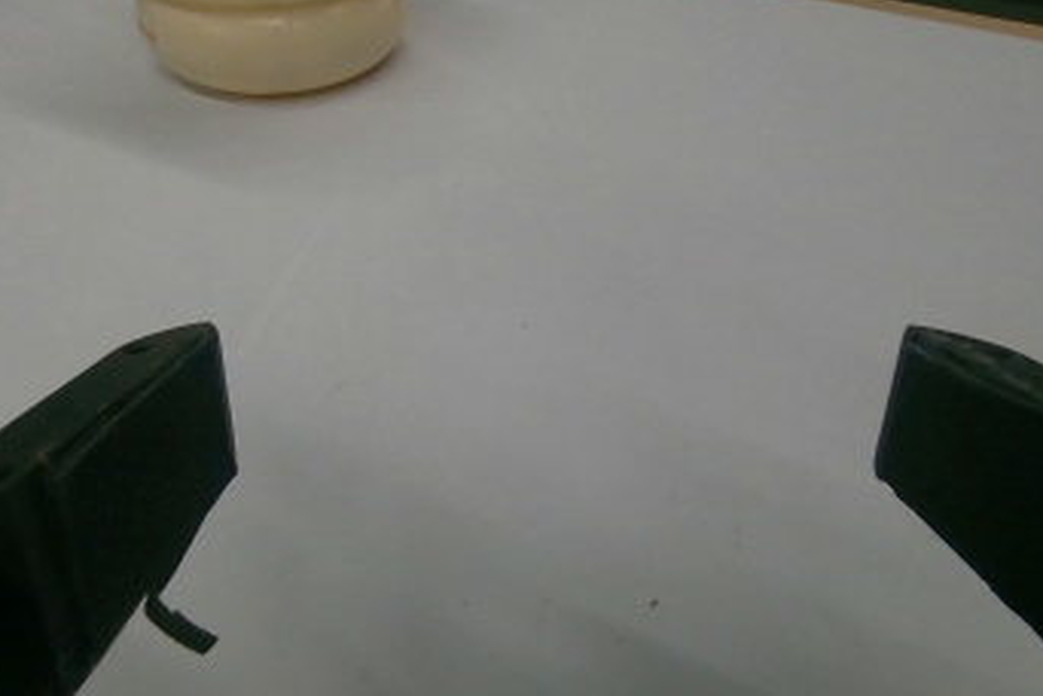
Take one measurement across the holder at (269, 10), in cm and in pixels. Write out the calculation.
Actual size ~ 9.0 cm
Opposite edges: (144, 30), (397, 30)
Size in the image = 397 - 144 = 253 px
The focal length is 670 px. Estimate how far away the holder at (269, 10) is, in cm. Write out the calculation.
Distance = focal length * actual size / size in the image = 670 * 9.0 / 253 = 23.8 cm
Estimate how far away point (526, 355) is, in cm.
16.4
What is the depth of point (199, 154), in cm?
22.2
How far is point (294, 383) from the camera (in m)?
0.156
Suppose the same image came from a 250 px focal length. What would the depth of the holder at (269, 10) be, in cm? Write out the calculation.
Distance = focal length * actual size / size in the image = 250 * 9.0 / 253 = 8.9 cm
